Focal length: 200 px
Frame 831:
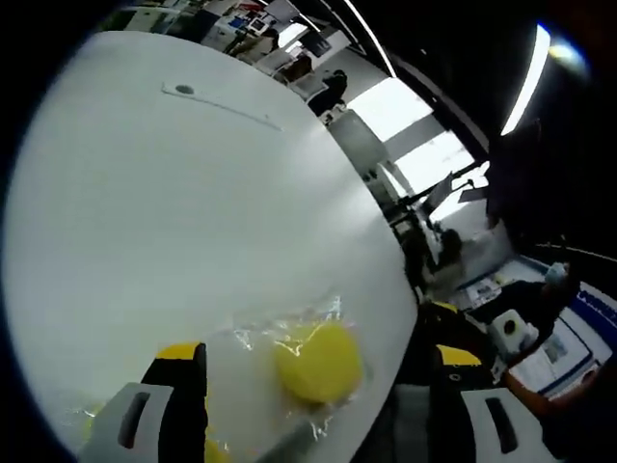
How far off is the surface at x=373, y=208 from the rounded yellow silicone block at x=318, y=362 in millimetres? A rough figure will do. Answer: 585 millimeters
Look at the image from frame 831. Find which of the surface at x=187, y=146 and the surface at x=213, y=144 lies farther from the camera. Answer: the surface at x=213, y=144
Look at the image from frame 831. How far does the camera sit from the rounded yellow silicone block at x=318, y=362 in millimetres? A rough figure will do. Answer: 148 millimeters
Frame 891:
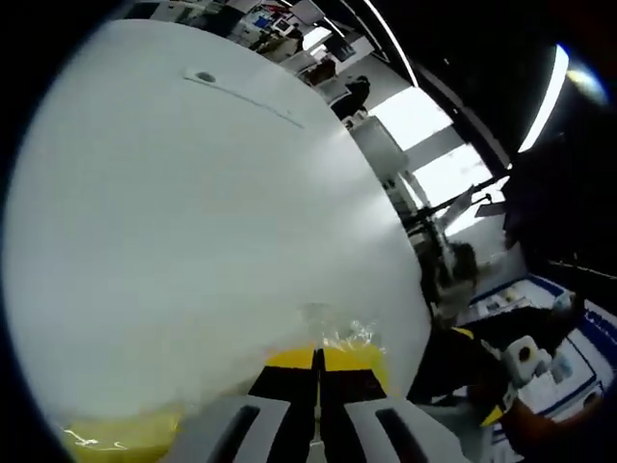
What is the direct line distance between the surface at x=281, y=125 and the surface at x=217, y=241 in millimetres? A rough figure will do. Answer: 264 millimeters
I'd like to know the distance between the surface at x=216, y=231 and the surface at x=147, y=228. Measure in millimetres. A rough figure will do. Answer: 57 millimeters
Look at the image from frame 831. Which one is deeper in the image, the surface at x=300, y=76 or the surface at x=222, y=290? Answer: the surface at x=300, y=76
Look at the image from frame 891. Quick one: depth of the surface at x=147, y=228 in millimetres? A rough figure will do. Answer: 101 millimeters
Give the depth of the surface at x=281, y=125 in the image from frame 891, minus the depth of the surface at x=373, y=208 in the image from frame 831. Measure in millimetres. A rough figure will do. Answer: -352 millimeters
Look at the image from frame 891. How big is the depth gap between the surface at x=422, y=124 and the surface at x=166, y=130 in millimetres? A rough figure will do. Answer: 3321 millimeters
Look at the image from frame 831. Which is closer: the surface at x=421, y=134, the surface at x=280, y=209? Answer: the surface at x=280, y=209
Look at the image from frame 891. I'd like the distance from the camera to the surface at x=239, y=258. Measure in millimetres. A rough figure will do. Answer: 153 millimeters
